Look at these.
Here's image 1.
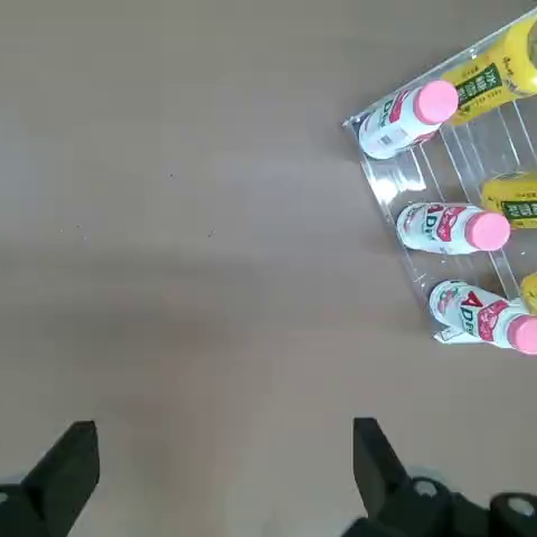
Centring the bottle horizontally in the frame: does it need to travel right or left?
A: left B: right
A
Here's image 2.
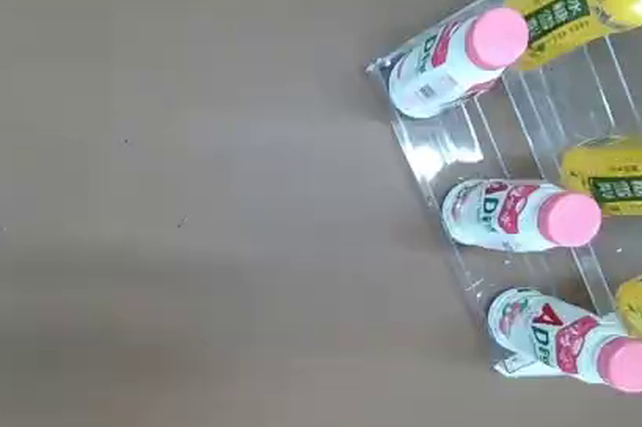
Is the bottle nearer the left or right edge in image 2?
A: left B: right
B
